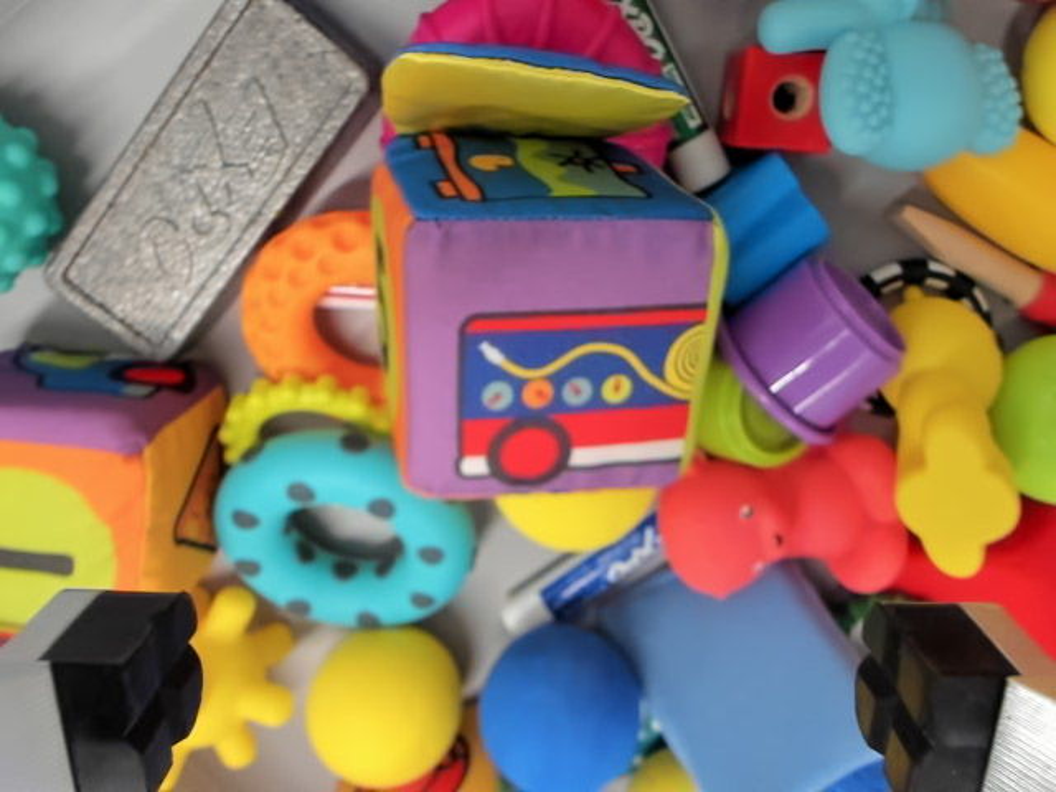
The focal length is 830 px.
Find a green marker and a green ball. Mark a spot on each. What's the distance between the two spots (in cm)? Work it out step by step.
Green marker: at (698, 157), depth ≈ 28.4 cm
Green ball: at (1025, 408), depth ≈ 28.1 cm
Offset across the image ≈ 13.8 cm
Depth offset = 28.4 - 28.1 = 0.3 cm
Distance = √(offset across the image² + depth offset²) = √(13.8² + 0.3²) = 13.8 cm
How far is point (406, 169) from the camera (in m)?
0.221
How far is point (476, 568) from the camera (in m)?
0.351
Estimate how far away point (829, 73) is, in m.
0.240
